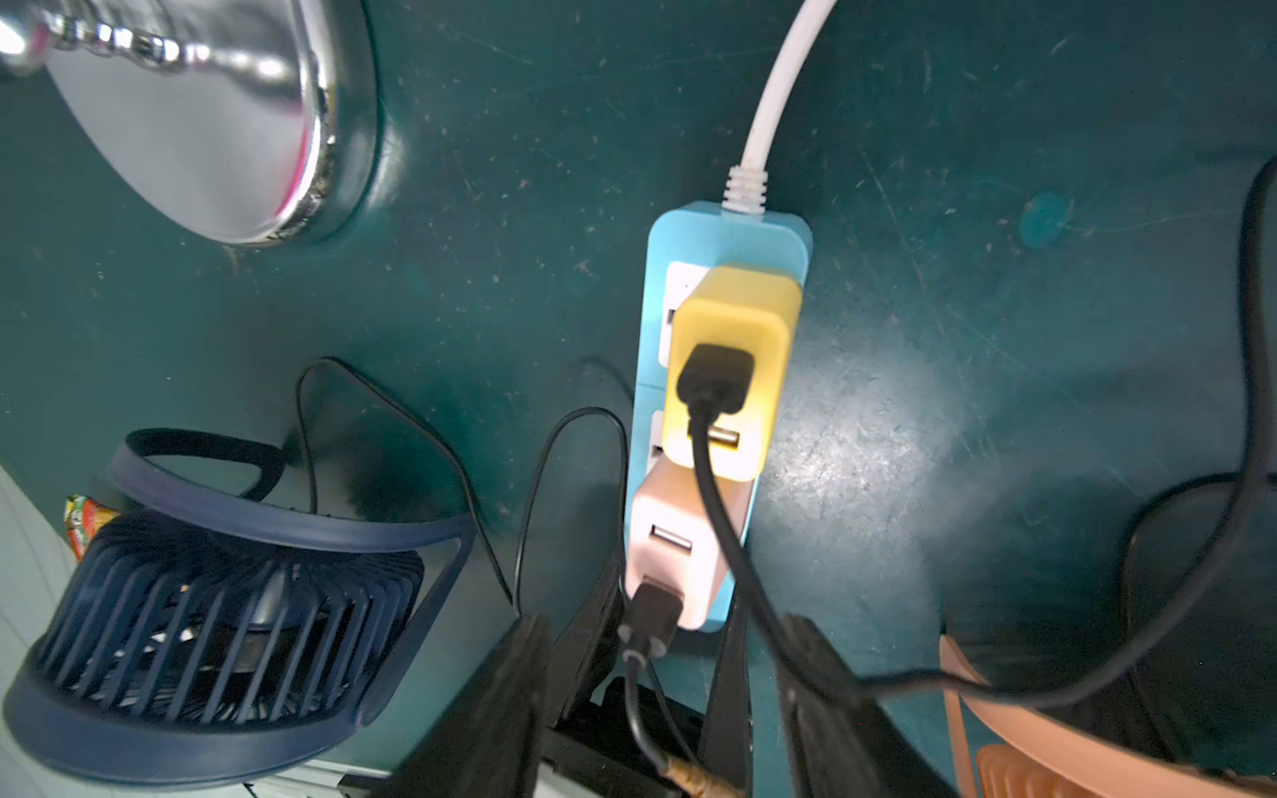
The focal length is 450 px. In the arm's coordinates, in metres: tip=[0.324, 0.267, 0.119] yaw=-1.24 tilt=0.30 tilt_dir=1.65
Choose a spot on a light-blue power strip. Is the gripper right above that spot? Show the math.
Light-blue power strip: pixel (702, 237)
Spot straight below the gripper: (686, 525)
Gap right in the picture ≈ -0.006 m, ignoring height (the point only appears right of the landing spot because of the viewpoint)
Gap up in the picture ≈ 0.073 m
Picture right, in the arm's axes = (cos(yaw), sin(yaw)) = (cos(-1.24), sin(-1.24)) = (0.325, -0.946)
Picture up, in the arm's axes = (-sin(yaw), cos(yaw)) = (0.946, 0.325)
Move = gap right · picture right + gap up · picture up = -0.006 · (0.325, -0.946) + 0.073 · (0.946, 0.325) = (0.067, 0.029) m
New position = tip + move = (0.324, 0.267) + (0.067, 0.029) = (0.391, 0.296) m
Length of the move = √(0.067² + 0.029²) = 0.073 m
Lined up (within 0.02 m)? 0.073 ≥ 0.02, so no
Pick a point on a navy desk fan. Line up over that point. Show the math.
Navy desk fan: pixel (233, 638)
Spot straight below the gripper: (686, 525)
Gap right in the picture ≈ -0.172 m
Gap up in the picture ≈ -0.067 m
Picture right, in the arm's axes = (cos(yaw), sin(yaw)) = (cos(-1.24), sin(-1.24)) = (0.325, -0.946)
Picture up, in the arm's axes = (-sin(yaw), cos(yaw)) = (0.946, 0.325)
Move = gap right · picture right + gap up · picture up = -0.172 · (0.325, -0.946) + (-0.067) · (0.946, 0.325) = (-0.119, 0.141) m
New position = tip + move = (0.324, 0.267) + (-0.119, 0.141) = (0.205, 0.408) m
Length of the move = √((-0.119)² + 0.141²) = 0.185 m
Lined up already (within 0.02 m)? 0.185 ≥ 0.02, so no
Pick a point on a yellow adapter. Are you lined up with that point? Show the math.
Yellow adapter: pixel (738, 311)
Spot straight below the gripper: (686, 525)
Gap right in the picture ≈ 0.010 m
Gap up in the picture ≈ 0.060 m
Picture right, in the arm's axes = (cos(yaw), sin(yaw)) = (cos(-1.24), sin(-1.24)) = (0.325, -0.946)
Picture up, in the arm's axes = (-sin(yaw), cos(yaw)) = (0.946, 0.325)
Move = gap right · picture right + gap up · picture up = 0.010 · (0.325, -0.946) + 0.060 · (0.946, 0.325) = (0.060, 0.010) m
New position = tip + move = (0.324, 0.267) + (0.060, 0.010) = (0.384, 0.277) m
Length of the move = √(0.060² + 0.010²) = 0.061 m
Lined up (within 0.02 m)? 0.061 ≥ 0.02, so no
